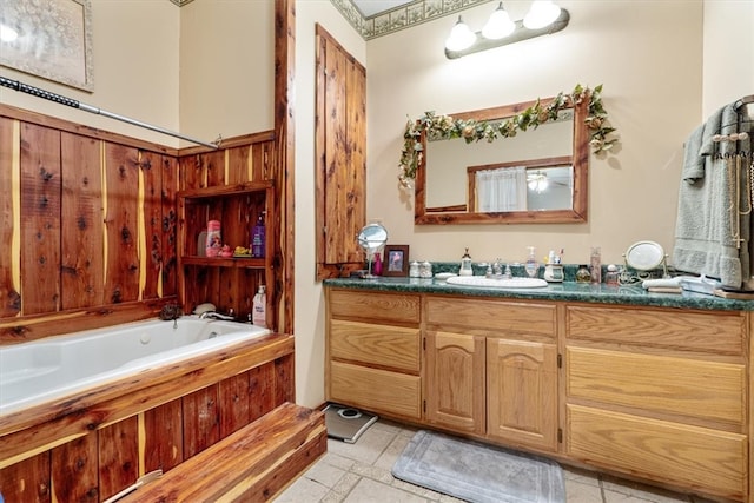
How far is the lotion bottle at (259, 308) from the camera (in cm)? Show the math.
Endpoints: (260, 284), (260, 326)
Physical span ≈ 24.6 cm
Span in pixels = 326 - 284 = 42 px
Focal length ≈ 330 px
Distance = focal length × physical span / span in pixels = 330 × 24.6 / 42 = 193.3 cm
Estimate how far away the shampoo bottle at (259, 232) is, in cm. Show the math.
Endpoints: (260, 212), (259, 257)
Physical span ≈ 26.8 cm
Span in pixels = √((260 - 259)² + (257 - 212)²) = 45 px
Distance = focal length × physical span / span in pixels = 330 × 26.8 / 45 = 196.5 cm
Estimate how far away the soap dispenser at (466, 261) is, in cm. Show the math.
Endpoints: (466, 247), (466, 276)
Physical span ≈ 18.7 cm
Span in pixels = 276 - 247 = 29 px
Distance = focal length × physical span / span in pixels = 330 × 18.7 / 29 = 212.8 cm
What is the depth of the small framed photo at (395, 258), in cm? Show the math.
Endpoints: (395, 244), (395, 276)
Physical span ≈ 23.2 cm
Span in pixels = 276 - 244 = 32 px
Distance = focal length × physical span / span in pixels = 330 × 23.2 / 32 = 239.2 cm
